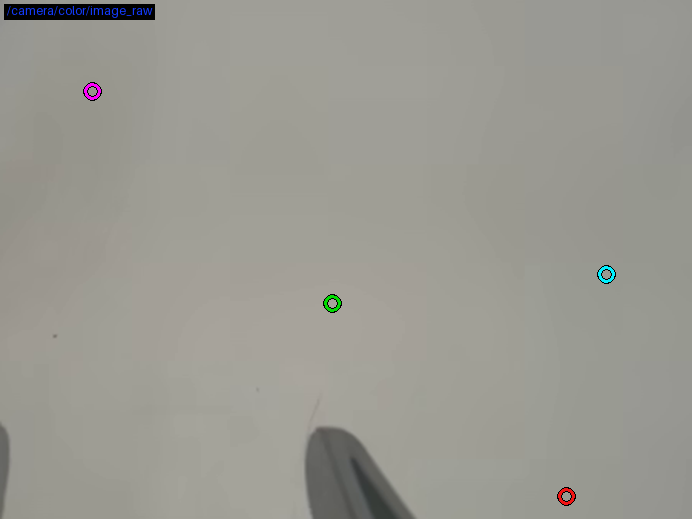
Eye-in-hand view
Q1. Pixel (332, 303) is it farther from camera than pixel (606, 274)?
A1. No.

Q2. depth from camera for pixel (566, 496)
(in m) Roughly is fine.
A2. 0.39 m.

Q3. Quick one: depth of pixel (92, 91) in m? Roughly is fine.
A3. 0.44 m.

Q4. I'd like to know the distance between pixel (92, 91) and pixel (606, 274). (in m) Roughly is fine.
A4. 0.32 m.

